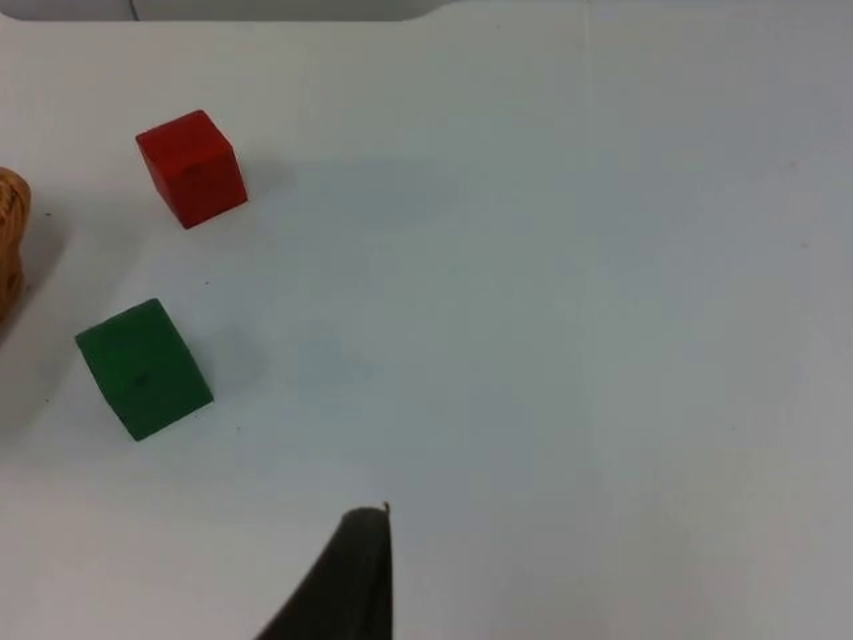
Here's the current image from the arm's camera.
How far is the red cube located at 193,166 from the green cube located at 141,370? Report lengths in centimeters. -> 15.8 cm
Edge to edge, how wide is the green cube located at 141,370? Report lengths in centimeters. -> 4.8 cm
